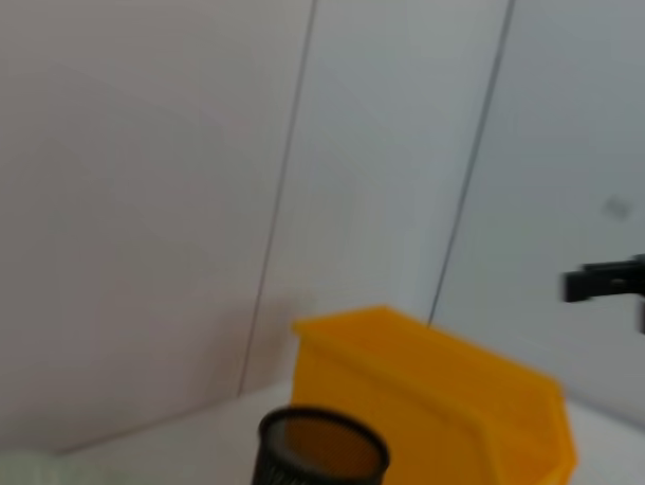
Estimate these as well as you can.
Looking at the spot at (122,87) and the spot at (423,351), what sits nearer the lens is the spot at (122,87).
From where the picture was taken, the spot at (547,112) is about eight hundred fifty-two millimetres away.
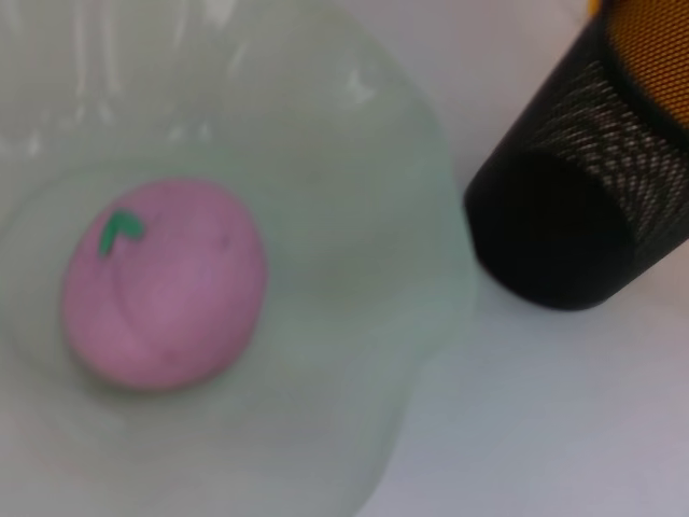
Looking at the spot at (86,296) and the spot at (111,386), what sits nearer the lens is the spot at (86,296).
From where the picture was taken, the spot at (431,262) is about two hundred twenty-one millimetres away.
